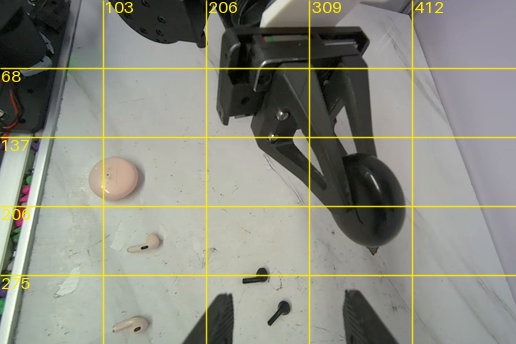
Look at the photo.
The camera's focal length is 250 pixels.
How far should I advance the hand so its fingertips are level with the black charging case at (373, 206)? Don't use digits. four centimetres
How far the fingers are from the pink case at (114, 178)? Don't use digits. twenty-nine centimetres
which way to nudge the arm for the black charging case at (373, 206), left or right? right
